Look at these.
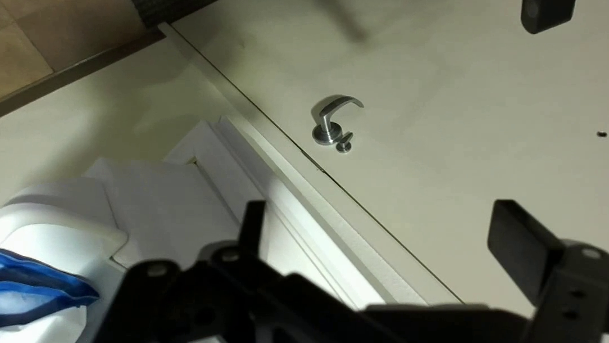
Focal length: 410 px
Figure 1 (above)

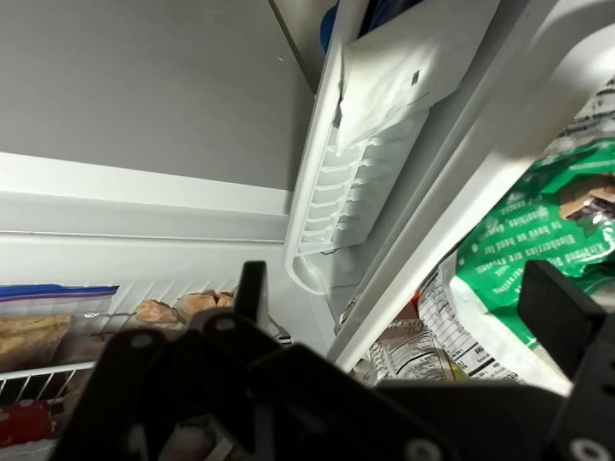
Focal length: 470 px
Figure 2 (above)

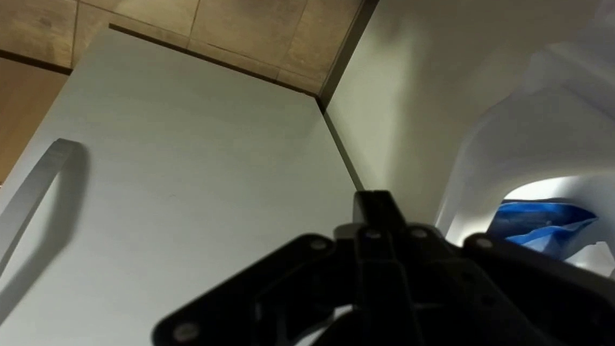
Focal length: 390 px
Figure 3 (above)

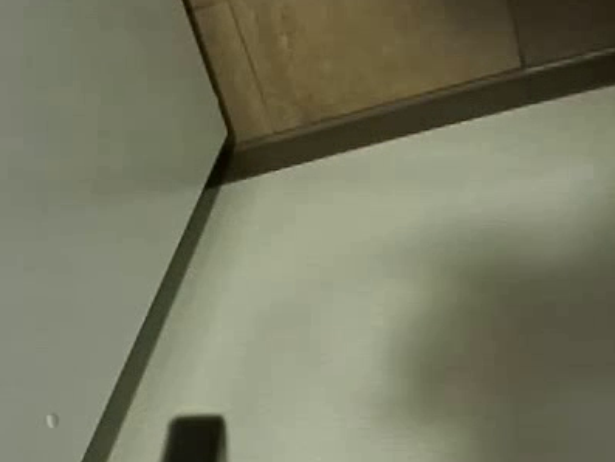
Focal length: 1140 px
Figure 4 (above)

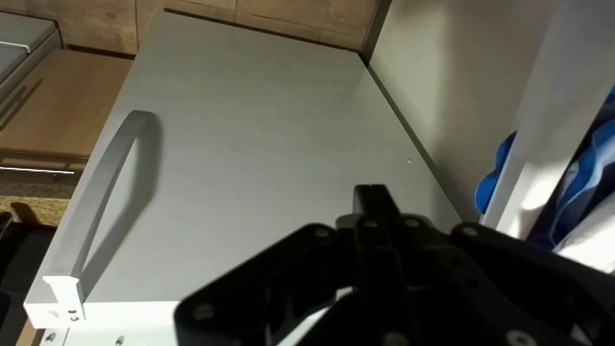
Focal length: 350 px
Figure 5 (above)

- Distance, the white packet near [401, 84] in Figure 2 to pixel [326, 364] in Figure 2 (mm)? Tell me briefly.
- ~309 millimetres
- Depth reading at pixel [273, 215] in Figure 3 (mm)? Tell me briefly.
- Approximately 860 millimetres.
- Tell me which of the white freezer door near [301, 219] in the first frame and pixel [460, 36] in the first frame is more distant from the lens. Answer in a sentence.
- Pixel [460, 36] in the first frame, it's more distant.
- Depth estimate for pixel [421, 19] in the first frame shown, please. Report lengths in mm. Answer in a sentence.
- Its depth is about 1258 millimetres.
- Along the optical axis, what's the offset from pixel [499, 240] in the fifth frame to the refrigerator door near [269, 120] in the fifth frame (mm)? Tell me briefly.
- by 766 millimetres
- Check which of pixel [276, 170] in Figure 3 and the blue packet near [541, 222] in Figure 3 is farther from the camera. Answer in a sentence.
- That would be pixel [276, 170] in Figure 3.
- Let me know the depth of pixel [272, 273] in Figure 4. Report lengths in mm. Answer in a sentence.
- I'd say 1241 millimetres.
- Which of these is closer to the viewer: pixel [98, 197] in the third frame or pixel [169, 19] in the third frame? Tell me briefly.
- Pixel [98, 197] in the third frame, I think.
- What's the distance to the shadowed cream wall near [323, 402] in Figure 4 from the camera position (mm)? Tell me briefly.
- 991 millimetres.
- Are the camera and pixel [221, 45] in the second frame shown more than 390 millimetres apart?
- yep
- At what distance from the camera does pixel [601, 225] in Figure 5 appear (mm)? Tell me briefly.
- 179 millimetres, roughly.
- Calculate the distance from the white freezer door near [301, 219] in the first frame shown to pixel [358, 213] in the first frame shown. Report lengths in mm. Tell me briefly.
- ~488 millimetres
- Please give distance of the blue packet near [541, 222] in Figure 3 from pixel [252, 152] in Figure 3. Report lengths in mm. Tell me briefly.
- 810 millimetres or so.
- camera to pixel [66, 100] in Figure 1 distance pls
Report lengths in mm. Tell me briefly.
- Maybe 1359 millimetres.
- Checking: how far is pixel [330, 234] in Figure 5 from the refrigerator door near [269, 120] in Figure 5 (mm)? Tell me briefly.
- Looks like 784 millimetres.
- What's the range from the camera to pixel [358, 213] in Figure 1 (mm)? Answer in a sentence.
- It's 823 millimetres away.
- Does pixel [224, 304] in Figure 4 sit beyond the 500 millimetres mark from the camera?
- yep
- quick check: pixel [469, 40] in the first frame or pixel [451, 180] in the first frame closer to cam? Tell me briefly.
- pixel [451, 180] in the first frame
